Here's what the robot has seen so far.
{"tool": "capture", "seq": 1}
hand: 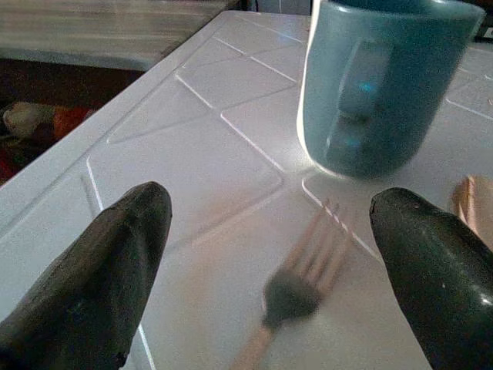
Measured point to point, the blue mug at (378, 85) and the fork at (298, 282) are 9.3 centimetres apart.
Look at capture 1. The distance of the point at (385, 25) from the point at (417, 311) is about 10.8 centimetres.
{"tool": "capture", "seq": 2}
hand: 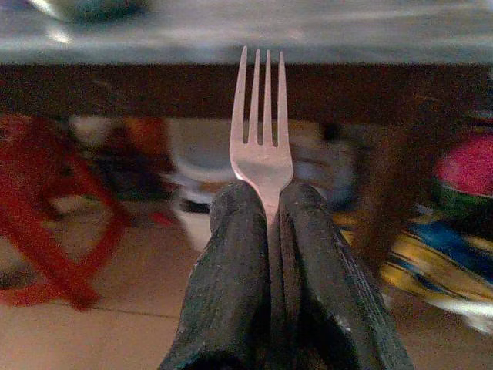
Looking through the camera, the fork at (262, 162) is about 11.2 centimetres away.
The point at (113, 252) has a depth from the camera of 97.3 centimetres.
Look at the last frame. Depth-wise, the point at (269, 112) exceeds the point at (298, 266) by 6.9 centimetres.
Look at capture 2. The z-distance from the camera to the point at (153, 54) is 29.3 centimetres.
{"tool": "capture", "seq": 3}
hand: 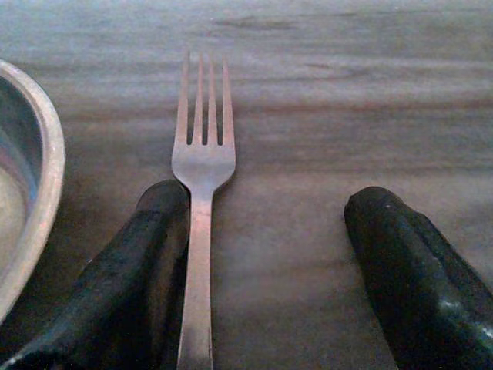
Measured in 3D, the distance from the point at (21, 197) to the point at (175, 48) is 10.1 centimetres.
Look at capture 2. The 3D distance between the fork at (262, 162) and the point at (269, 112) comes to 3.4 centimetres.
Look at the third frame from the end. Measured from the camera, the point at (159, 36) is 43.2 centimetres away.
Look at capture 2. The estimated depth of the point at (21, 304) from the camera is 85.1 centimetres.
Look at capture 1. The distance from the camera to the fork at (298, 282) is 12.8 centimetres.
